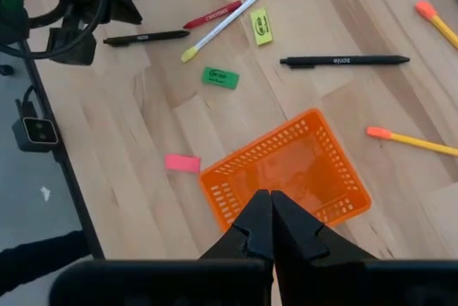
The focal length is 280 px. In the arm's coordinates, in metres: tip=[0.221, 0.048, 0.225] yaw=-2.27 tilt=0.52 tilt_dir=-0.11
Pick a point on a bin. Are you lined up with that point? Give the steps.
Bin: pixel (286, 172)
Where the gripper would land: (313, 181)
Offset right in the image ≈ -0.032 m
Offset up in the image ≈ 0.011 m
Image right, in the arm's axes = (cos(yaw), sin(yaw)) = (cos(-2.27), sin(-2.27)) = (-0.644, -0.765)
Image up, in the arm's axes = (-sin(yaw), cos(yaw)) = (0.765, -0.644)
Move = offset right × image right + offset up × image up = -0.032 × (-0.644, -0.765) + 0.011 × (0.765, -0.644) = (0.029, 0.017) m
Target = tip + move = (0.221, 0.048) + (0.029, 0.017) = (0.250, 0.065) m
Distance to move = √(0.029² + 0.017²) = 0.034 m
Lined up (within 0.02 m)? 0.034 ≥ 0.02, so no
